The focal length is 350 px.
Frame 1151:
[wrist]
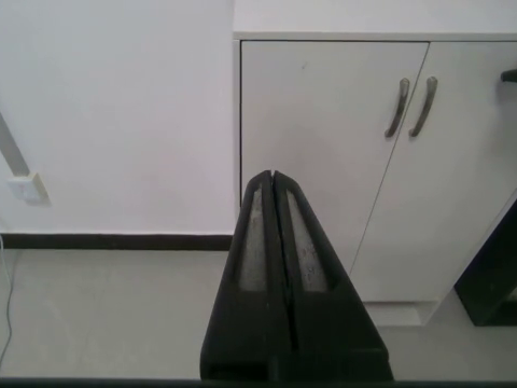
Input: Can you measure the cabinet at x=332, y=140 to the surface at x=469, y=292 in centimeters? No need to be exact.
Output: 77 centimetres.
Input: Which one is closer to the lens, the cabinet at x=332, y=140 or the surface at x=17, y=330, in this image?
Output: The cabinet at x=332, y=140.
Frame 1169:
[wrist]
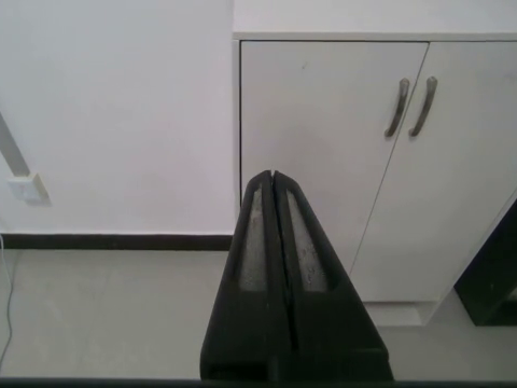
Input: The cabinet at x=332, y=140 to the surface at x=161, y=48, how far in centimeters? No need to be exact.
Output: 44 centimetres.
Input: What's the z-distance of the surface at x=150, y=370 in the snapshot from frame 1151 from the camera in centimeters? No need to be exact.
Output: 91 centimetres.
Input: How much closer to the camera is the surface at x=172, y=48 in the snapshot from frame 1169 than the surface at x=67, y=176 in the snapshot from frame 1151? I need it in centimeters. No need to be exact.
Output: 21 centimetres.
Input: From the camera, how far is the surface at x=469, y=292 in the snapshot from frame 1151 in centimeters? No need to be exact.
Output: 104 centimetres.
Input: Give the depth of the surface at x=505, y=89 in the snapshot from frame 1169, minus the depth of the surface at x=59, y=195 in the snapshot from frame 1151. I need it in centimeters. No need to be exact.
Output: -48 centimetres.
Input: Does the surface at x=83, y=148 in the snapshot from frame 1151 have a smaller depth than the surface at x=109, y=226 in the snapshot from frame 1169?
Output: Yes.
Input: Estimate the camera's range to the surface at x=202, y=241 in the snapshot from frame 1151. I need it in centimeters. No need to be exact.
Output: 117 centimetres.
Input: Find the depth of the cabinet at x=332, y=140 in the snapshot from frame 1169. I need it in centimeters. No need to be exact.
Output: 59 centimetres.
